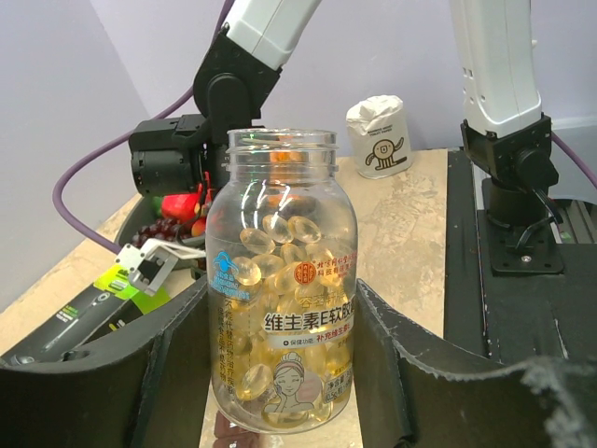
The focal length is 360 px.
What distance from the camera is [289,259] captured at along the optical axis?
0.104 m

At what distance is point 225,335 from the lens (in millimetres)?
113

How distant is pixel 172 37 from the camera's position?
0.764 m

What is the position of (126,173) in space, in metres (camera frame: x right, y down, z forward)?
(-0.420, -0.127, 0.852)

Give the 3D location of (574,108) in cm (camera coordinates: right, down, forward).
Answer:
(46.8, -20.5, 62.4)

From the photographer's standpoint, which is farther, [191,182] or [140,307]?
[140,307]

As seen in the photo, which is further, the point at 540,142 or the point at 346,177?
the point at 346,177

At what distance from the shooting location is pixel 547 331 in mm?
340

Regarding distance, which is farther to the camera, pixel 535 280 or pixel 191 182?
pixel 535 280

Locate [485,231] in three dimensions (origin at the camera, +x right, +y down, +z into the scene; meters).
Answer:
(0.235, 0.007, 0.469)

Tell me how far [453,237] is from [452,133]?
0.313 meters

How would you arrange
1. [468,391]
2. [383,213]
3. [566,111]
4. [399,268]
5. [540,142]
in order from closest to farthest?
[468,391] → [540,142] → [399,268] → [383,213] → [566,111]

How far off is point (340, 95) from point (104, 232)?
0.561m

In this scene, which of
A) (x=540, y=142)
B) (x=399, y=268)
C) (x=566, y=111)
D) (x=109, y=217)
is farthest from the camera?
(x=109, y=217)

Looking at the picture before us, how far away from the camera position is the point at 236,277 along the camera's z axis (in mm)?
106

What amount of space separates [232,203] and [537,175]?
0.382 meters

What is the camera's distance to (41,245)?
676mm

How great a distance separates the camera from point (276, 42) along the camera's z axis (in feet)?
0.939

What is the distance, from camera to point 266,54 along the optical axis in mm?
287

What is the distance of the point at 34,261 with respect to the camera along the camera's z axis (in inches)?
26.21

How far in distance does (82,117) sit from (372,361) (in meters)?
0.849

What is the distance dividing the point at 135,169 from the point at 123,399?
0.300 m

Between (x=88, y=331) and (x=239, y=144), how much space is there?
0.432m
